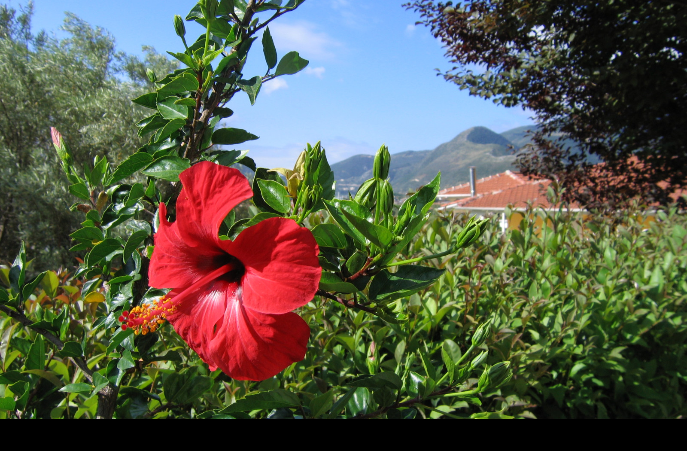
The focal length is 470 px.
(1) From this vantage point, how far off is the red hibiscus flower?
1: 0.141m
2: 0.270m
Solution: 2: 0.270m
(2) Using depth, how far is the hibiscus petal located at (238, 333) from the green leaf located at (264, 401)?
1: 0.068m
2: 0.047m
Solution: 2: 0.047m
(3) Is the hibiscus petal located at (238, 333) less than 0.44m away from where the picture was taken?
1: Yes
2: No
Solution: 1: Yes
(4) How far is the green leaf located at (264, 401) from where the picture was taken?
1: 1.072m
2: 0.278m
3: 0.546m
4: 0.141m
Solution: 2: 0.278m
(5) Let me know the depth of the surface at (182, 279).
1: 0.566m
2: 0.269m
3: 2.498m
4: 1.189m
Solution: 2: 0.269m
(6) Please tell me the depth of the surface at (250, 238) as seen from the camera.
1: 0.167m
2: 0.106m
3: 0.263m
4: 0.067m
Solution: 3: 0.263m
